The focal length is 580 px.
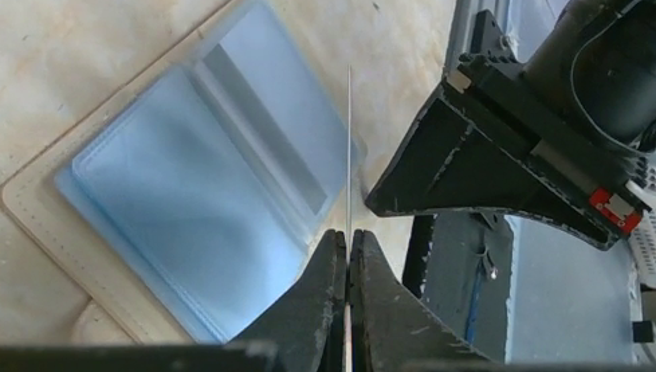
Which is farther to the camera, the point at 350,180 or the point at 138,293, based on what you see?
the point at 350,180

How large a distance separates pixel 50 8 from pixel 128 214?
0.228ft

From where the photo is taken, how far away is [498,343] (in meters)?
0.402

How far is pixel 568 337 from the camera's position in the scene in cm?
53.8

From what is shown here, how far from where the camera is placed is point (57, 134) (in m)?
0.179

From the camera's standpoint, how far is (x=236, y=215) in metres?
0.227

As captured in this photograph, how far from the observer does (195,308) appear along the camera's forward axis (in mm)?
205

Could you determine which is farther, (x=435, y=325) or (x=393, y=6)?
(x=393, y=6)

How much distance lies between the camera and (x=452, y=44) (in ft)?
1.468

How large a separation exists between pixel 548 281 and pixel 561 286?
0.042 m

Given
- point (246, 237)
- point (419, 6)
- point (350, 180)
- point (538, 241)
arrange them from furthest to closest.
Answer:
point (538, 241) → point (419, 6) → point (350, 180) → point (246, 237)

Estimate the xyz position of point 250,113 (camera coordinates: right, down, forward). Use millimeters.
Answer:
(-32, -30, 243)

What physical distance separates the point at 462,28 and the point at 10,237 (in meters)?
0.392

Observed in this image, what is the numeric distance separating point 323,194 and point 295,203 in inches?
0.95

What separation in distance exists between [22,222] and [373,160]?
195 mm

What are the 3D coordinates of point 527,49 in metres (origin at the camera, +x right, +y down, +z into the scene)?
(0.212, -0.145, 0.600)

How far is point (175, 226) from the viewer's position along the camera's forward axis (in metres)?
0.203

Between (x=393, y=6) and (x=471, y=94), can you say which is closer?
(x=471, y=94)

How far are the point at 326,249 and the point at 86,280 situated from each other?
0.091 m

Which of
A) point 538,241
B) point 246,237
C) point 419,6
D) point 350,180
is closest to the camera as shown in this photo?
point 246,237

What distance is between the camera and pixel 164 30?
0.220m

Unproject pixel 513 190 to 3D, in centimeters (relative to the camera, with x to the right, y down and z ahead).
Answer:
(8.3, 0.2, 25.6)

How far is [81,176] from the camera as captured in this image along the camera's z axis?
0.589 ft
